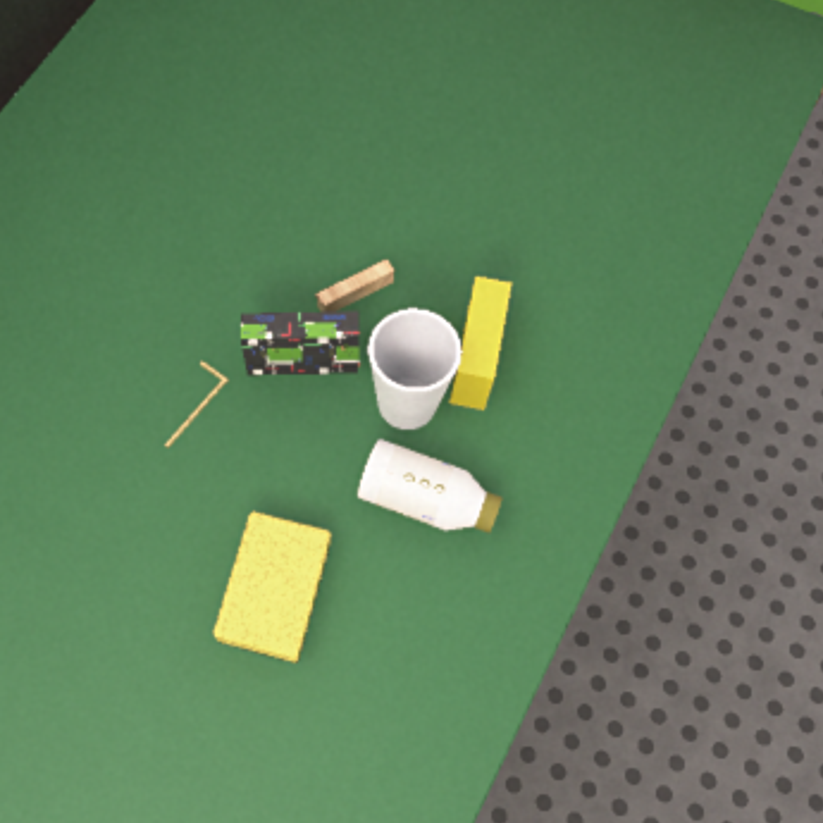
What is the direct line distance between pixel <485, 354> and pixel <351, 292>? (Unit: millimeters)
140
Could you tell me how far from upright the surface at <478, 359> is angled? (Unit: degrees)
90
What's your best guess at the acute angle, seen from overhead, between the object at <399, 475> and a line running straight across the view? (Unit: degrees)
20
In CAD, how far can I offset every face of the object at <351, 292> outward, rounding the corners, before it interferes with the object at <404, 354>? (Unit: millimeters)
80
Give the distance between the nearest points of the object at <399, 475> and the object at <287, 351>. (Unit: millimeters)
74
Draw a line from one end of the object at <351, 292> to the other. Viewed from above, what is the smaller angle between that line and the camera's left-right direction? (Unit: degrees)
31
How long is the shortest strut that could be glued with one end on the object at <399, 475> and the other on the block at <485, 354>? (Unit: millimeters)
64
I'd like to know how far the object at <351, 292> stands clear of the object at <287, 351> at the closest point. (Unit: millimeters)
32
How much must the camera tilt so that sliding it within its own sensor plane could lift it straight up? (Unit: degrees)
67
